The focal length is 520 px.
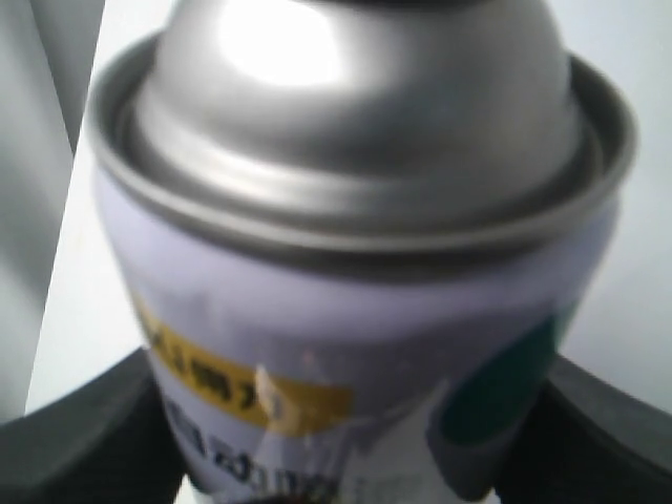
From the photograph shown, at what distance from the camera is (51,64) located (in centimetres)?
58.5

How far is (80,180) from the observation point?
420 mm

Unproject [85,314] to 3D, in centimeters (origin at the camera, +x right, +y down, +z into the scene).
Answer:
(-20.1, 6.9, 42.1)

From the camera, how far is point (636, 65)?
14.8 centimetres

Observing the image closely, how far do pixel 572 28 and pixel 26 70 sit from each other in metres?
0.589

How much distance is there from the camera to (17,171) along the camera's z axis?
0.606 m

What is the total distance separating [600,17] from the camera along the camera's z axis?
0.154m

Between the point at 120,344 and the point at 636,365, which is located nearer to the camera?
the point at 636,365

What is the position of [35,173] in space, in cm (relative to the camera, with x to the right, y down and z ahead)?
(-35.5, -6.5, 62.0)

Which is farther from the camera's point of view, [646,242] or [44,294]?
[44,294]

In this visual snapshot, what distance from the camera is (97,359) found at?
40.7cm

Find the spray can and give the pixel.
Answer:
[357, 273]

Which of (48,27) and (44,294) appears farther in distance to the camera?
(44,294)

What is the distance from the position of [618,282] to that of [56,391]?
47.9cm

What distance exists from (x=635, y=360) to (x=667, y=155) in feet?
0.191

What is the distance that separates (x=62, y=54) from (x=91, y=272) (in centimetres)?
31.4

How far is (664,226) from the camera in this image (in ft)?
0.472

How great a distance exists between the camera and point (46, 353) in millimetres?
485
